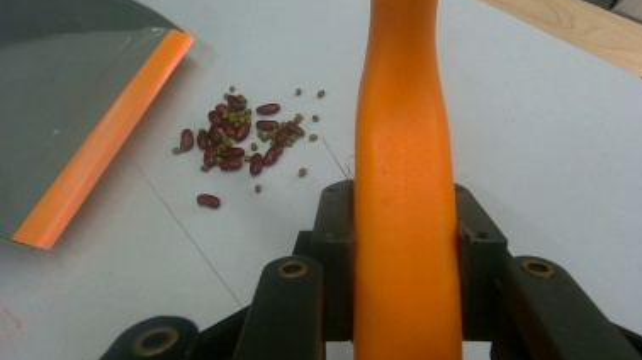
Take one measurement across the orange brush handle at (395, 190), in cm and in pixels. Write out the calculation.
True size ≈ 2.3 cm
Endpoints: (355, 190), (452, 190)
Apparent size = 452 - 355 = 97 px
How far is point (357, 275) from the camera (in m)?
0.08
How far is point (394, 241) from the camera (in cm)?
8.1
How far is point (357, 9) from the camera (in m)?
0.32
